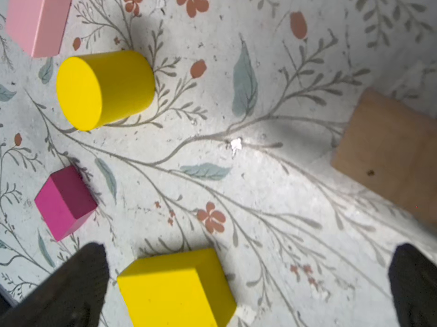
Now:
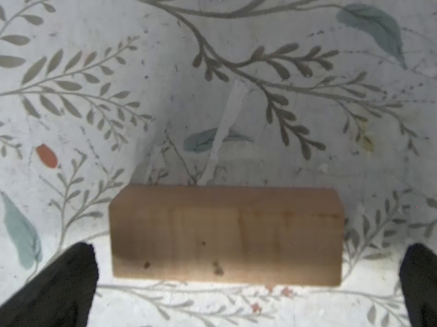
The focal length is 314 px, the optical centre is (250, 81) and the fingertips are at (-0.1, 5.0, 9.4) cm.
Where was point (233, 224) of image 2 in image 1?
out of view
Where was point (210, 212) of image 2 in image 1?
out of view
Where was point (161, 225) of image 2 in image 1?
[410, 144]
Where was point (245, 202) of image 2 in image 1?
out of view
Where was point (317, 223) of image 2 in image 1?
out of view
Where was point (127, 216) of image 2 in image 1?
[377, 117]
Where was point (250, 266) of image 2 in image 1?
out of view
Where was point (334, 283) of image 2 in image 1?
out of view
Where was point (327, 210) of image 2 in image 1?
out of view
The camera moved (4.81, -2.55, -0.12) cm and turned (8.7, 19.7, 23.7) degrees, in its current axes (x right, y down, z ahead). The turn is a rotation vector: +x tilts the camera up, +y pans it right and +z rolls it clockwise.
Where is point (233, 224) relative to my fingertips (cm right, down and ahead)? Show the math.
Same point in image 1: out of view, so can't triangulate
Depth: about 10.0 cm
Right of the camera: about -0.6 cm
Down from the camera: about 4.3 cm
From the fingertips = (right, down, depth) - fingertips = (-0.6, 4.3, 10.0) - (-0.1, 5.0, 9.4) = (-0.5, -0.7, 0.6) cm
Would the fingertips close on that exact spot? maybe
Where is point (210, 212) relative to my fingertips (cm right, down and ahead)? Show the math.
Same point in image 1: out of view, so can't triangulate
Depth: about 10.0 cm
Right of the camera: about -1.3 cm
Down from the camera: about 3.9 cm
From the fingertips = (right, down, depth) - fingertips = (-1.3, 3.9, 10.0) - (-0.1, 5.0, 9.4) = (-1.2, -1.1, 0.6) cm
Would the fingertips close on that exact spot? maybe
